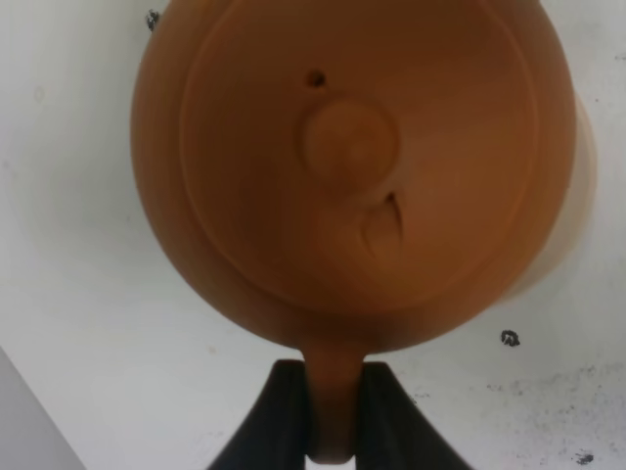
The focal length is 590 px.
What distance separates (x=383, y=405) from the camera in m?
0.099

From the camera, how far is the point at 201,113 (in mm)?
86

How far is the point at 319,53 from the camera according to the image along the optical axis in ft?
0.275

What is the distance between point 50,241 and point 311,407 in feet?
0.757

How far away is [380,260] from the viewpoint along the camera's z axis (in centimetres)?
9.0

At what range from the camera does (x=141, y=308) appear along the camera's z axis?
294mm

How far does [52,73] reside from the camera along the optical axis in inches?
9.89

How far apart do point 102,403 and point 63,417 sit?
0.115 feet

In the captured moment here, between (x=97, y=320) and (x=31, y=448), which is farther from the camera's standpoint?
(x=31, y=448)

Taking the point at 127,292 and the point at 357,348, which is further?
the point at 127,292

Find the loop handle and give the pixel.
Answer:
(338, 377)

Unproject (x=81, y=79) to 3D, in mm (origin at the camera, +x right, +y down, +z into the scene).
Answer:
(-98, -66, 248)

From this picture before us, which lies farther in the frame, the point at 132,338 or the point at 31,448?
the point at 31,448

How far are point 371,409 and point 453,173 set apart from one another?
0.135ft

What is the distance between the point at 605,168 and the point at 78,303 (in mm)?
250

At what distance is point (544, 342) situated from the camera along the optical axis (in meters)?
0.233

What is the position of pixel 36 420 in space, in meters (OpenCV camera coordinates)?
(-0.166, 0.107, 0.354)

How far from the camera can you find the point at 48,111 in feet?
0.853
